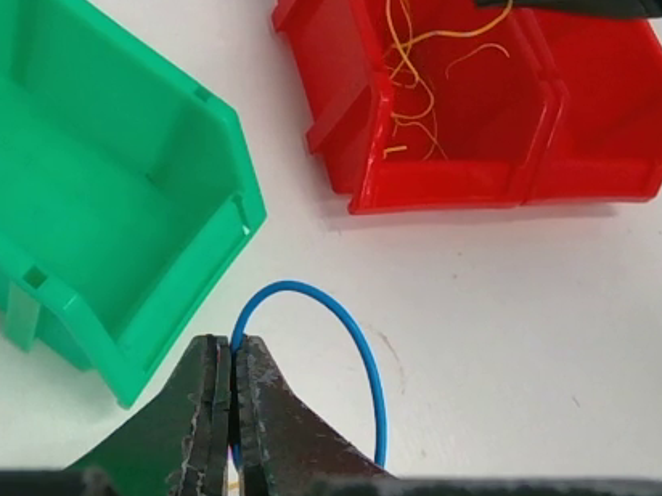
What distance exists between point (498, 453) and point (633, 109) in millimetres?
263

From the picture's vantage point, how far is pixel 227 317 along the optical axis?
1.149 feet

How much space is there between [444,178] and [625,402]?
183 millimetres

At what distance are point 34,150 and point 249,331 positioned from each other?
142mm

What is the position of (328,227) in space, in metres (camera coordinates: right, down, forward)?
(-0.003, -0.012, 0.404)

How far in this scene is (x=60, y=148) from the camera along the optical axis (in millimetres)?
343

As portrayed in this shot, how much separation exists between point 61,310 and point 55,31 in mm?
139

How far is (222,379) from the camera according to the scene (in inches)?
4.42

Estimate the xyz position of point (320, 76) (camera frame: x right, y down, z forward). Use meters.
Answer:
(-0.007, -0.102, 0.420)

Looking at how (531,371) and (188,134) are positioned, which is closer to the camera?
(188,134)

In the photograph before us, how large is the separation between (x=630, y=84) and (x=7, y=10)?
40.6 centimetres

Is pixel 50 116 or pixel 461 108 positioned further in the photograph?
pixel 461 108

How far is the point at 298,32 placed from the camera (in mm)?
438

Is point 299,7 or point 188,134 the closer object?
point 188,134

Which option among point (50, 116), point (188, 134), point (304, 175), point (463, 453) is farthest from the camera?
point (304, 175)

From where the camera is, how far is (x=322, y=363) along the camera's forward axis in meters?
0.363

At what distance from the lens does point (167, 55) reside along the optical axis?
0.405 meters

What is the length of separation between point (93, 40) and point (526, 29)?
25.9 cm

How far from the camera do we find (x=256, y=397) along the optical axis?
103 mm

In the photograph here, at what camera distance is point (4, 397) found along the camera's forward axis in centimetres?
28.4

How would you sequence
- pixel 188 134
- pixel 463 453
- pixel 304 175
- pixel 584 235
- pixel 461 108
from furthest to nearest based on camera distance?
1. pixel 584 235
2. pixel 461 108
3. pixel 304 175
4. pixel 463 453
5. pixel 188 134

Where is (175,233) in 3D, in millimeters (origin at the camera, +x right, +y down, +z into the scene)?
(-80, -7, 351)

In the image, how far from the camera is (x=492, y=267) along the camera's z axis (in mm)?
448
